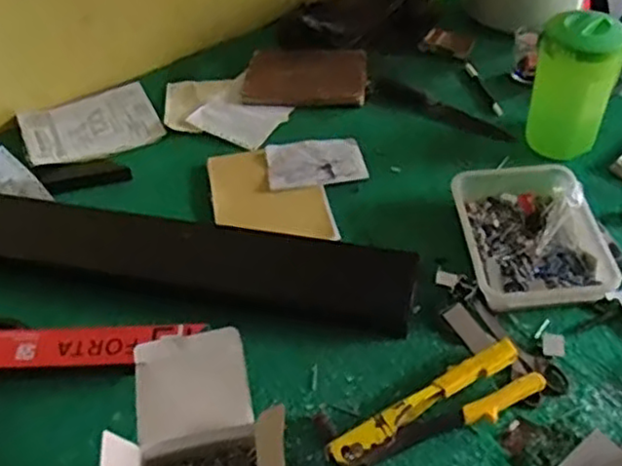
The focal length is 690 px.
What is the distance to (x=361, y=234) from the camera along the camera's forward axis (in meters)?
0.970

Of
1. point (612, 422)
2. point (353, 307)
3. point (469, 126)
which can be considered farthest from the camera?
point (469, 126)

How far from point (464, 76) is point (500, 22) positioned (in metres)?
0.178

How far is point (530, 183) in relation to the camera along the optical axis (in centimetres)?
97.2

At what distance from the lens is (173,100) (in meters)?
1.186

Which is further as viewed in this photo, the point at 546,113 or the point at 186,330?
the point at 546,113

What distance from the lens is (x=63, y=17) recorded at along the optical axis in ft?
3.797

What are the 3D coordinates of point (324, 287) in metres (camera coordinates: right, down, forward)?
(0.017, 0.069, 0.883)

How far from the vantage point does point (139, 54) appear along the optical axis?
1244 millimetres

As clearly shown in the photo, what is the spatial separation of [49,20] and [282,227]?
55.7 cm

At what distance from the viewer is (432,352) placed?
32.60 inches

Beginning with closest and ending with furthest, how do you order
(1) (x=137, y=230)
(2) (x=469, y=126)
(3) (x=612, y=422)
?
(3) (x=612, y=422) → (1) (x=137, y=230) → (2) (x=469, y=126)

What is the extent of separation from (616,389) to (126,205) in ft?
2.272

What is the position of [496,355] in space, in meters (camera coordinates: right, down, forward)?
(0.215, 0.142, 0.795)

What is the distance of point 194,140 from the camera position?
1.117 meters

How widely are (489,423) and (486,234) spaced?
27.0 centimetres

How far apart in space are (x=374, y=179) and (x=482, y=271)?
0.258 metres

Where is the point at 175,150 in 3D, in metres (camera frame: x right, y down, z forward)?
(-0.215, -0.131, 1.100)

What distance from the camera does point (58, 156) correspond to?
1095 millimetres

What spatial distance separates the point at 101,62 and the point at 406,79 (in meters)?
0.535

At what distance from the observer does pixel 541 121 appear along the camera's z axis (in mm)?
1043

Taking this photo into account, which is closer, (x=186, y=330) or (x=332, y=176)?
(x=186, y=330)

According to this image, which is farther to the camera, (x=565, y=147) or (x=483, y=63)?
(x=483, y=63)
